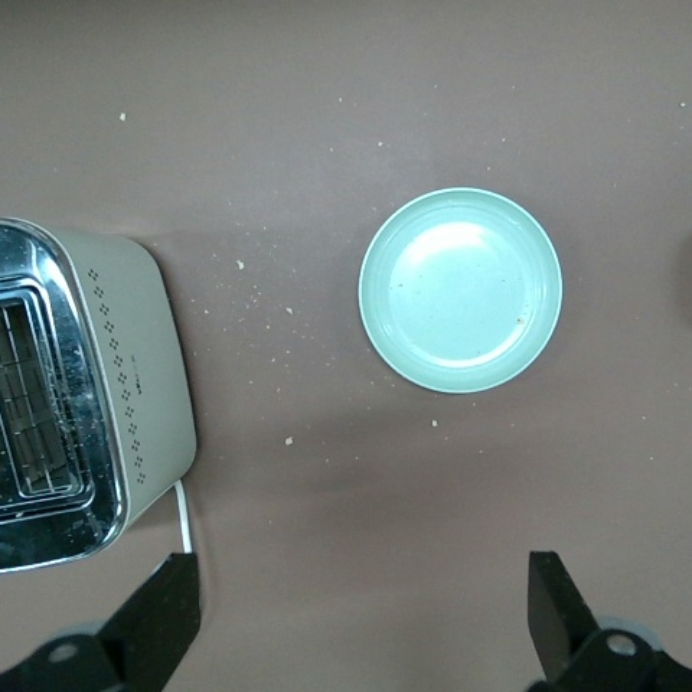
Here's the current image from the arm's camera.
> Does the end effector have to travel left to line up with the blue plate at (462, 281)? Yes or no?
no
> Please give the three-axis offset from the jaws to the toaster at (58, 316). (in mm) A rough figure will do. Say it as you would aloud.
left: two hundred twenty-four millimetres, up: sixty-eight millimetres, forward: two hundred twenty millimetres
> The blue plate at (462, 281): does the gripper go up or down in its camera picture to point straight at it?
up
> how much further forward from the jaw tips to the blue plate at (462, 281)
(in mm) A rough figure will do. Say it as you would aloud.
four hundred nine millimetres
